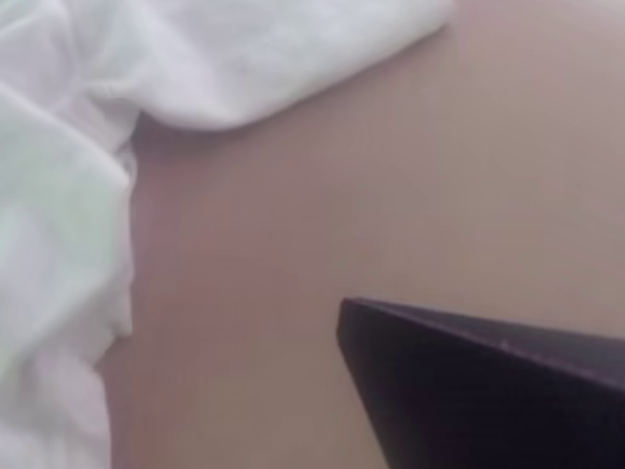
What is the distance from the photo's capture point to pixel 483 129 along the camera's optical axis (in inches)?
12.06

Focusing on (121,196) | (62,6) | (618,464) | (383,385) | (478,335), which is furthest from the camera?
(62,6)

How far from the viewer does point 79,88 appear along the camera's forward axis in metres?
0.259

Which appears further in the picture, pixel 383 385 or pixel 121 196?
pixel 121 196

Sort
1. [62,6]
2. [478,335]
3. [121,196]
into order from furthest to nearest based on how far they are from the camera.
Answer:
[62,6] → [121,196] → [478,335]

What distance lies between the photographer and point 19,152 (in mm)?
236

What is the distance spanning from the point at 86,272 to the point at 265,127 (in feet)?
0.395

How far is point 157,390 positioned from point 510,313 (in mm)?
176

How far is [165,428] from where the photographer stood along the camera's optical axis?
0.262 meters

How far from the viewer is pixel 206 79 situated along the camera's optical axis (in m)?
0.275

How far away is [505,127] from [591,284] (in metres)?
0.096

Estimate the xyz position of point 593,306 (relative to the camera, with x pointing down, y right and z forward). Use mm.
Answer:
(41, 151, 288)

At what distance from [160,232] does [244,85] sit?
8.4 centimetres

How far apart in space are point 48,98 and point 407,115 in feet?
0.598

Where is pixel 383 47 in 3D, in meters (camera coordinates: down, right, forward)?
(-0.099, 0.042, 0.310)

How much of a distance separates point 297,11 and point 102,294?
0.179 metres

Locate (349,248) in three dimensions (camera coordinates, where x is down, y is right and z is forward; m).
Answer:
(0.007, 0.018, 0.287)

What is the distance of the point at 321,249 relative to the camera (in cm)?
28.6

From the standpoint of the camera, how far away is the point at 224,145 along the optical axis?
295 mm

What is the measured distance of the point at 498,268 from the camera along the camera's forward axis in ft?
0.950

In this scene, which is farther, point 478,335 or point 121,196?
point 121,196

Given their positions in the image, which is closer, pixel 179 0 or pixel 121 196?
pixel 121 196

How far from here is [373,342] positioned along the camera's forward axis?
10.3 centimetres
